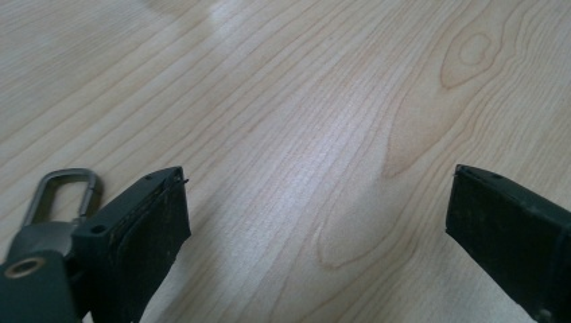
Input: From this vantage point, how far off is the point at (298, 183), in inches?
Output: 4.5 inches
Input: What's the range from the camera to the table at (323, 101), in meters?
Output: 0.131 meters
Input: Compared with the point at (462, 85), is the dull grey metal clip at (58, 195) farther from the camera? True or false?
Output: false
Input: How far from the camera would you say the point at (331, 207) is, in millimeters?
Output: 111 millimeters
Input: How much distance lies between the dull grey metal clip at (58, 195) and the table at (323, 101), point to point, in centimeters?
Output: 11.4 centimeters
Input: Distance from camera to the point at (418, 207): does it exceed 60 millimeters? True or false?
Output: true
